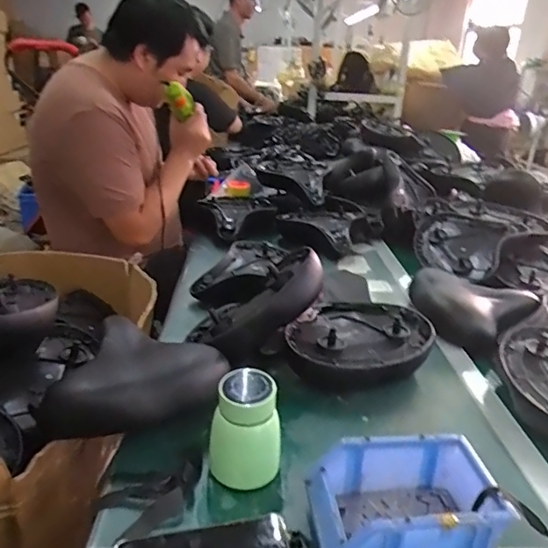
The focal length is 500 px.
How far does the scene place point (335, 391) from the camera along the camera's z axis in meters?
0.778

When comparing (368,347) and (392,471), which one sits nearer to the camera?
(392,471)

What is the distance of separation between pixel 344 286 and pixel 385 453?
24.61 inches

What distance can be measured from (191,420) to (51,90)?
1012 mm

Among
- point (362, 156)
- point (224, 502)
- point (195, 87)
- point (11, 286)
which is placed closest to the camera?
point (224, 502)

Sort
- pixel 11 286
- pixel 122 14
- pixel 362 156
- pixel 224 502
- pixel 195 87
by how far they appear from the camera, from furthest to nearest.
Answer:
1. pixel 195 87
2. pixel 362 156
3. pixel 122 14
4. pixel 11 286
5. pixel 224 502

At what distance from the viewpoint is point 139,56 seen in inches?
51.87

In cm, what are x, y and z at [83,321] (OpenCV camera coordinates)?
(-38.2, 9.6, 100.9)

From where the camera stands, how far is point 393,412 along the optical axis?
2.429 ft

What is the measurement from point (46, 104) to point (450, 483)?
1.265 metres

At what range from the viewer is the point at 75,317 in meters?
0.994

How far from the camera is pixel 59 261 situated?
1.111 m

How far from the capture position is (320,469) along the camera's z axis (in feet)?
1.807

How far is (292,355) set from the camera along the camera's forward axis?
33.34 inches

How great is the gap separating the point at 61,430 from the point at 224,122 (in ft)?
7.241

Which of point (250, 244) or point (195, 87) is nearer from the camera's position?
point (250, 244)

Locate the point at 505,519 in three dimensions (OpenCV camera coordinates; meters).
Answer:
(0.214, 0.227, 0.465)

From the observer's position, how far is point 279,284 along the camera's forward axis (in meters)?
0.785

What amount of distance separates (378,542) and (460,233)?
0.958 meters

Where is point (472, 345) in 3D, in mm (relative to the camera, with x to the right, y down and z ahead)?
(363, 131, 916)

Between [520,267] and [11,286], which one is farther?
[520,267]

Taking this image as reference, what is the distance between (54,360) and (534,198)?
59.94 inches

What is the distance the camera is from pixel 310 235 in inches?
60.65
